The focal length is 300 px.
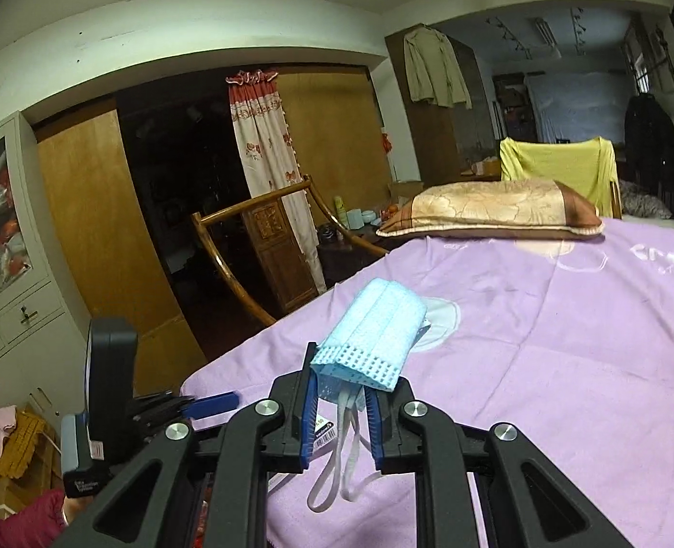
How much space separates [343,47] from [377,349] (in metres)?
2.38

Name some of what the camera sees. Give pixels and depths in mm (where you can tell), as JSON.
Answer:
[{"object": "brown pillow", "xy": [494, 212], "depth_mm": 624}, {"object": "folded blue face mask", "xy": [372, 339], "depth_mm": 102}, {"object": "grey cabinet", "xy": [0, 248]}, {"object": "yellow-draped chair", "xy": [557, 166], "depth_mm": 949}]

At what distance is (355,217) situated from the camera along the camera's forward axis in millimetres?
2278

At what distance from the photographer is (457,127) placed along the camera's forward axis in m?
2.11

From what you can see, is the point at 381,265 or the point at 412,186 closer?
the point at 381,265

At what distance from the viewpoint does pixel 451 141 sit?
2.12 metres

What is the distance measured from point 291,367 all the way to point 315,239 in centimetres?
173.6

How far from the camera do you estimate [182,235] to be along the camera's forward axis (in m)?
3.39

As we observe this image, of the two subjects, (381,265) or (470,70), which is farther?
(470,70)

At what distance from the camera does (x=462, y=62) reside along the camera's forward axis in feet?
7.04

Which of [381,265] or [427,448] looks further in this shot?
[381,265]

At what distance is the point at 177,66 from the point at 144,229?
94.8cm

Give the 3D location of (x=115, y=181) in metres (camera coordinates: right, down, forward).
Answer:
(-1.211, -0.509, 1.221)

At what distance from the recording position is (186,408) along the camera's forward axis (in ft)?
0.69

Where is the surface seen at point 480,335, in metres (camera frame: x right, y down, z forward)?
(0.193, 0.082, 0.358)

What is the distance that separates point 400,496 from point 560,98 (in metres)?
5.29

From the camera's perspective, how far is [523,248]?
1.810ft

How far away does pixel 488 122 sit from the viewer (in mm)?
2644
